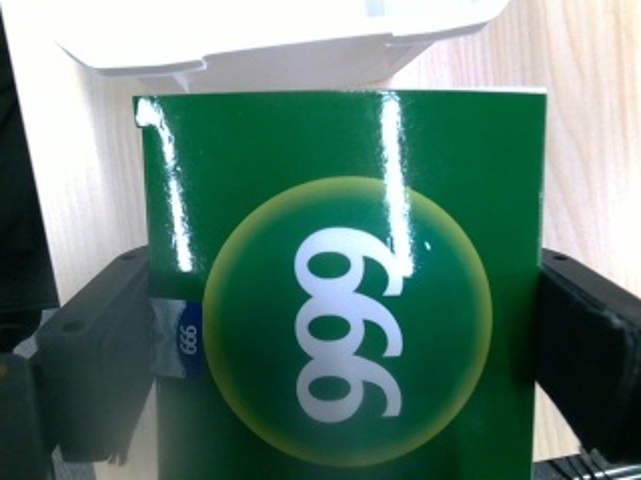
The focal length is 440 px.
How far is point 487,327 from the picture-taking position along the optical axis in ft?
0.271

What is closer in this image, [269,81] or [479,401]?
[479,401]

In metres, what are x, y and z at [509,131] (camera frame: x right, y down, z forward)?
(0.033, -0.019, 0.079)

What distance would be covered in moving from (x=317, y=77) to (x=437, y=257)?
194 millimetres

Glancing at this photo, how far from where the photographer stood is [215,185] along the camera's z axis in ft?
0.255

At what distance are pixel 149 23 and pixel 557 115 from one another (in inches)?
11.10

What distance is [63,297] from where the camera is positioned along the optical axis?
28.0 centimetres

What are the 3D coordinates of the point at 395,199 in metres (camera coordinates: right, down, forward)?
(0.013, -0.007, 0.078)

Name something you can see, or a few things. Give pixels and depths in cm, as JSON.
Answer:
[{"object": "glossy green box", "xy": [347, 301], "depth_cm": 7.9}]

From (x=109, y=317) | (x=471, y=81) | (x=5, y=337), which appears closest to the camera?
(x=109, y=317)

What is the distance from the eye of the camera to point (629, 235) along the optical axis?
1.047ft

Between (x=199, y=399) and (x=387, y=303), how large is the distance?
4.0 centimetres

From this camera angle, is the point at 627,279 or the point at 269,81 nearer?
the point at 269,81

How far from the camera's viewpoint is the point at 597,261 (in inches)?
12.54

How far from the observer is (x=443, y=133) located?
0.078 m

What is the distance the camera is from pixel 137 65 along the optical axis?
15.6 cm

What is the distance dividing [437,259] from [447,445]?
37 mm

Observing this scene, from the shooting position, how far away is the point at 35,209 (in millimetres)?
350
